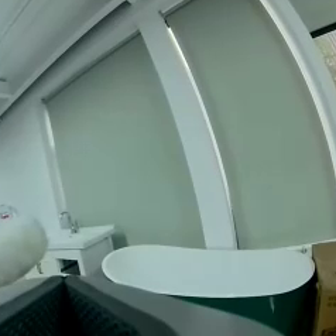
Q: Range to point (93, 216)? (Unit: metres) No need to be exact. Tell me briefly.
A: Point (93, 216) lies at roughly 2.11 metres from the camera.
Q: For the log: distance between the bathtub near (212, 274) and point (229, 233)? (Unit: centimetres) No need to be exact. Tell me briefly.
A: As the crow flies, the bathtub near (212, 274) to point (229, 233) is 30 centimetres.
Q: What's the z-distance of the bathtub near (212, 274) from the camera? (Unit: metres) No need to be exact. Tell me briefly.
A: The bathtub near (212, 274) appears at a camera distance of 1.52 metres.
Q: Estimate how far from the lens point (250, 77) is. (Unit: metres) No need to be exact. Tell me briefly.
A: Seen from the camera, point (250, 77) lies at a depth of 1.58 metres.
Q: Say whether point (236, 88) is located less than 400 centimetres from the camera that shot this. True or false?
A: True
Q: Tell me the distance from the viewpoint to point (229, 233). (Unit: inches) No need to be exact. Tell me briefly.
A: The distance between the lens and point (229, 233) is 62 inches.
